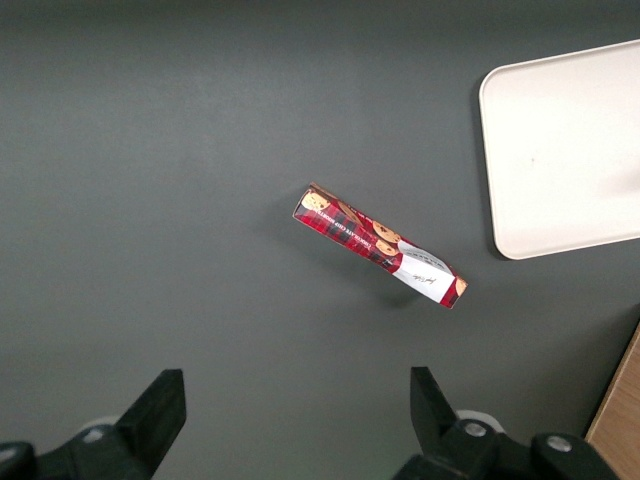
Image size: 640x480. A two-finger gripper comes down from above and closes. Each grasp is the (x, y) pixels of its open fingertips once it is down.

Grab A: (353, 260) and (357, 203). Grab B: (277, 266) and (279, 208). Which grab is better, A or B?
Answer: A

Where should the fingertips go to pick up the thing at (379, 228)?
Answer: [[369, 274], [376, 217]]

